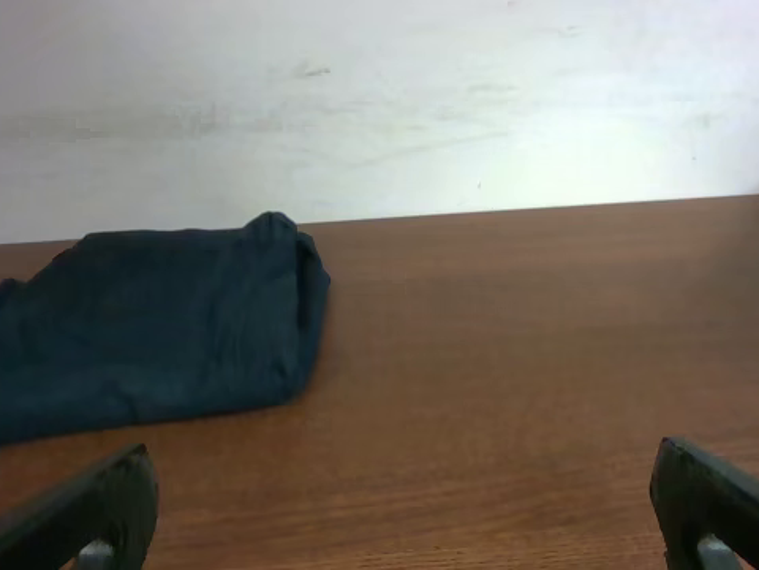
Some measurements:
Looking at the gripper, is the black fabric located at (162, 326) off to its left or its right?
Left, no doubt.

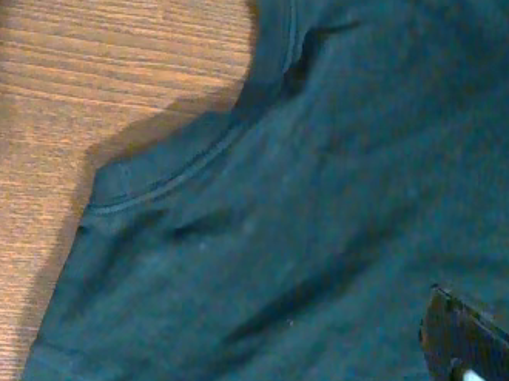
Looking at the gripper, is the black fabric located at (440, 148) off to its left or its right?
Right, no doubt.

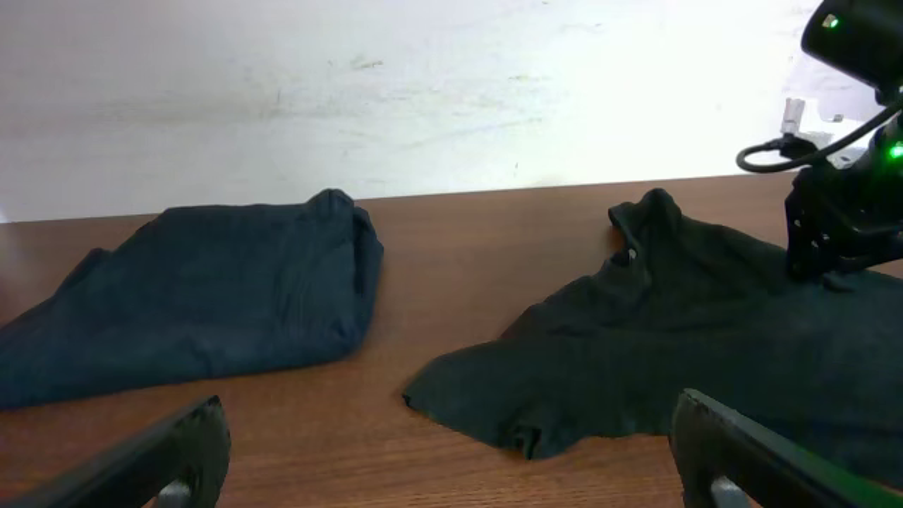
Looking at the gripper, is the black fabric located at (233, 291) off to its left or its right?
Left, no doubt.

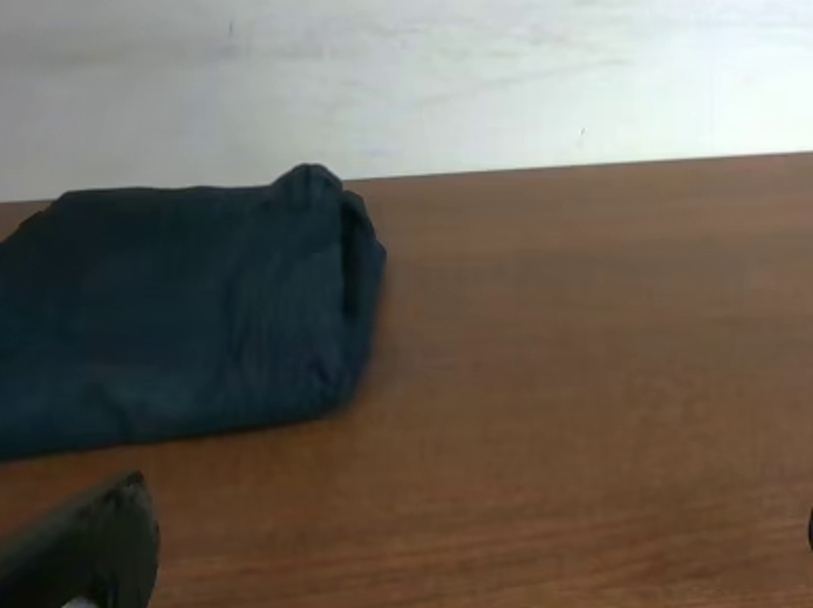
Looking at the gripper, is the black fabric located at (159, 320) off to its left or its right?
Left, no doubt.

